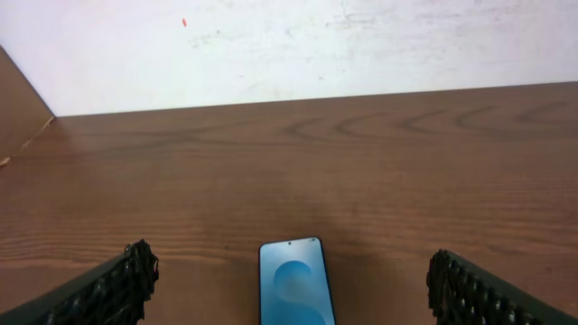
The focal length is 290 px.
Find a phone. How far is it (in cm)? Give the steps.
Position in the image: (295, 303)
Opposite edges: (259, 283), (327, 281)
Size in pixels = sqrt((327 - 259)^2 + (283 - 281)^2) = 68 px
Physical size: about 7.4 cm
Distance from the camera = focal length * physical size / size in pixels = 290 * 7.4 / 68 = 31.6 cm
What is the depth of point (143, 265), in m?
0.095
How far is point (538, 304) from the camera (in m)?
0.063
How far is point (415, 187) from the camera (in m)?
0.402
